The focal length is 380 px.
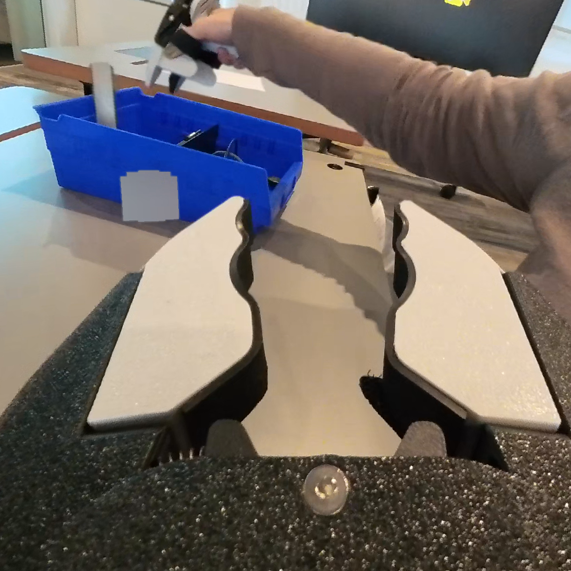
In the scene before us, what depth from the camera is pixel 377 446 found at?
0.963 feet

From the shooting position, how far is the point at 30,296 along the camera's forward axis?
0.358 m

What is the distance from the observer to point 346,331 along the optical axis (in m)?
0.384

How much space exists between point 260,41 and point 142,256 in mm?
283

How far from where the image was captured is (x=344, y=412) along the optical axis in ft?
1.022

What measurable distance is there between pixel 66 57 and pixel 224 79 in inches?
14.07

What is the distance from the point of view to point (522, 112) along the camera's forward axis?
12.33 inches

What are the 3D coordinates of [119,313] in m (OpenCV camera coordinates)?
(-0.034, 0.005, 0.085)

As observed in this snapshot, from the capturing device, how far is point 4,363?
11.99 inches

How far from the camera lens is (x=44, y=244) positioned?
16.35 inches

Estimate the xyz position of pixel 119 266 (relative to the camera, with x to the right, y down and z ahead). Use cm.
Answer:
(-16.5, -2.4, 40.6)

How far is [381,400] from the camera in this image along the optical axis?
0.323m

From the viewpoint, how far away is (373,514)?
50mm

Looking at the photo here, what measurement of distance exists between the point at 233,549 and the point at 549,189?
1.233ft

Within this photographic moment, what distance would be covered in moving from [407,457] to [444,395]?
0.016 meters

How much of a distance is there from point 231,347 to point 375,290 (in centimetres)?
38.9

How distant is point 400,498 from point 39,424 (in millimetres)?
56

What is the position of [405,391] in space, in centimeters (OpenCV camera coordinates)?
(2.3, 1.9, 7.2)
